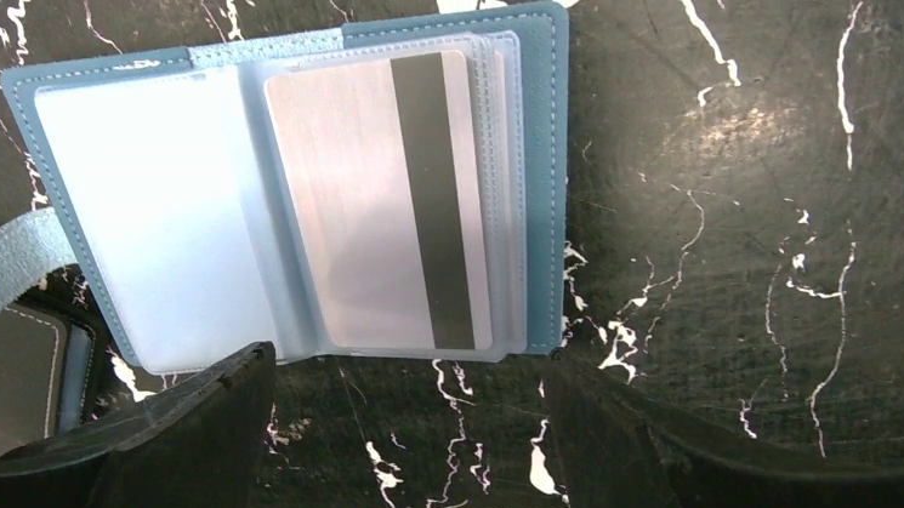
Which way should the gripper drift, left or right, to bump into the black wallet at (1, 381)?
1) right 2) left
2)
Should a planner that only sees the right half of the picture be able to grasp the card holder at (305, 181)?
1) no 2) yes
1)
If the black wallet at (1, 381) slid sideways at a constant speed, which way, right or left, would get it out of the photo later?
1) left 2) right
2)
